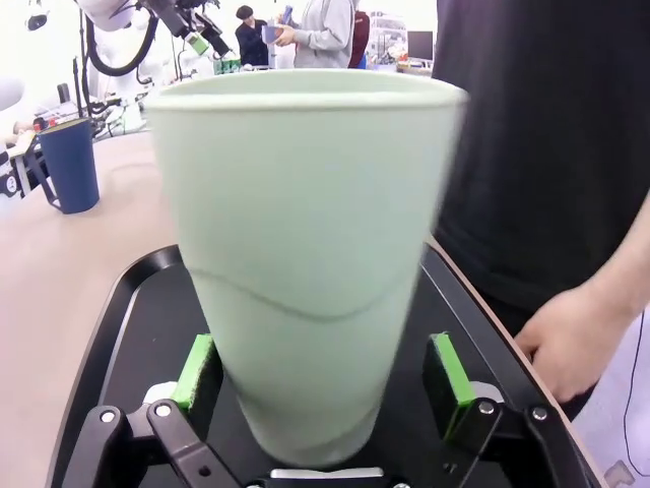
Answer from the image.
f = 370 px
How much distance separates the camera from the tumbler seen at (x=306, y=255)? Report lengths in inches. 3.1 inches.
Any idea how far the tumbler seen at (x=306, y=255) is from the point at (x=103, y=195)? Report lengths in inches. 19.8 inches.
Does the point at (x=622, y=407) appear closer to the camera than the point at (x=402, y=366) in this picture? No.
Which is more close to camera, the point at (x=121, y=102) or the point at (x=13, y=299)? The point at (x=13, y=299).
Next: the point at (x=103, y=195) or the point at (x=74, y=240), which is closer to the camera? The point at (x=74, y=240).
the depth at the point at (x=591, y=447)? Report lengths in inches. 35.7 inches.
